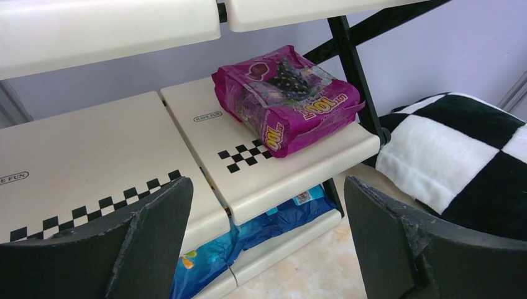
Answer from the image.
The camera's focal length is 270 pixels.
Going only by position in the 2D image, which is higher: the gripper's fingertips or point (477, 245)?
the gripper's fingertips
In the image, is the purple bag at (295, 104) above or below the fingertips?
above
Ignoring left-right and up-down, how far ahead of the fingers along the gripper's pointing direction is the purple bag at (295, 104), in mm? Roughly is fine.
168
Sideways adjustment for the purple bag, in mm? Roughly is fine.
right by 33
